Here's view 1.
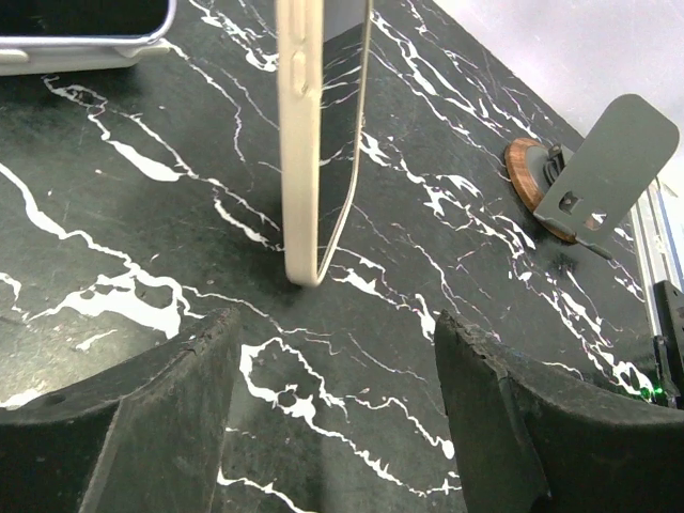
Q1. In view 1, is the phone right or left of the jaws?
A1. Left

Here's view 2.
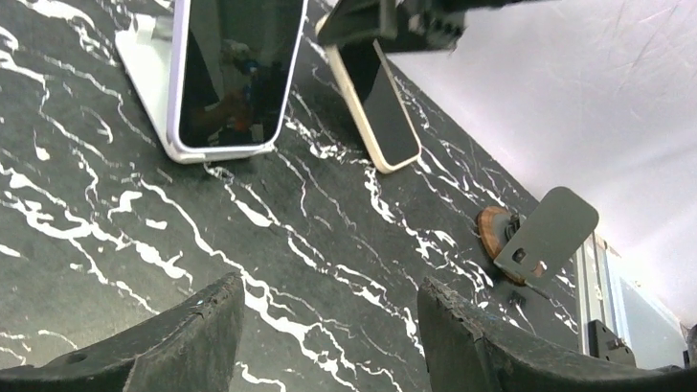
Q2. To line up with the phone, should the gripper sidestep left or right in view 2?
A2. Left

